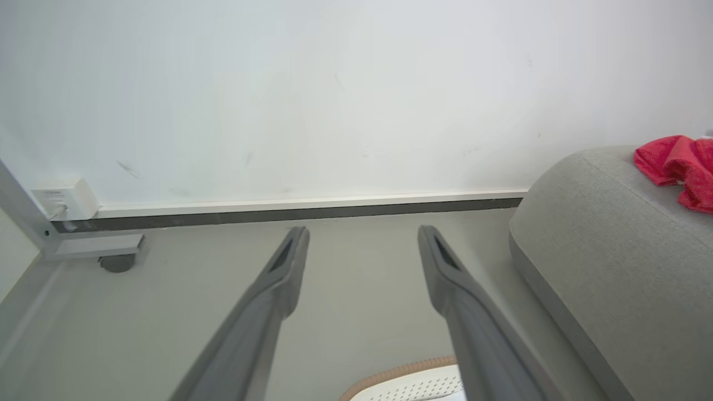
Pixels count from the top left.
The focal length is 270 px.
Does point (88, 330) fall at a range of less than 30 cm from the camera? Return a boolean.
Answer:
False
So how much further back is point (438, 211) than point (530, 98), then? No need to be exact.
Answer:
19 cm.
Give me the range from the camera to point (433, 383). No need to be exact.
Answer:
34 cm.
